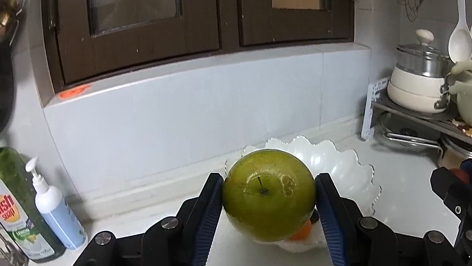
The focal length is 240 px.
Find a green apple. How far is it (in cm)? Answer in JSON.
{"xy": [268, 189], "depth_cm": 10.1}
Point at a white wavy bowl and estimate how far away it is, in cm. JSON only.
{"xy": [353, 178], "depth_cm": 43.2}
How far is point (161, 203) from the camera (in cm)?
42.8
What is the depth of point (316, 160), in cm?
49.9
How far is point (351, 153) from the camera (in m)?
0.462
